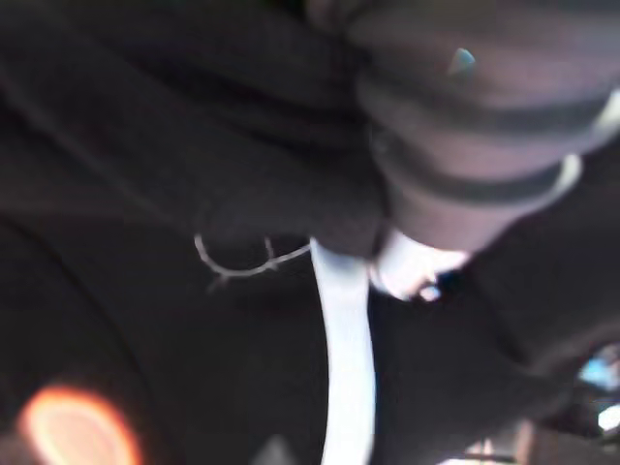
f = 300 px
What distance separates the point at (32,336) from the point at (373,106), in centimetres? 15.7 centimetres.
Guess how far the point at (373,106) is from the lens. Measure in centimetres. 7.2 centimetres.
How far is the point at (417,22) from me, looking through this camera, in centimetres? 5.9 centimetres.
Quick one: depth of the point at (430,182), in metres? 0.075 metres.
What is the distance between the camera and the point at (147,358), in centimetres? 13.6 centimetres.
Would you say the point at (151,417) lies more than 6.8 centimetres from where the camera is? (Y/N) Y.
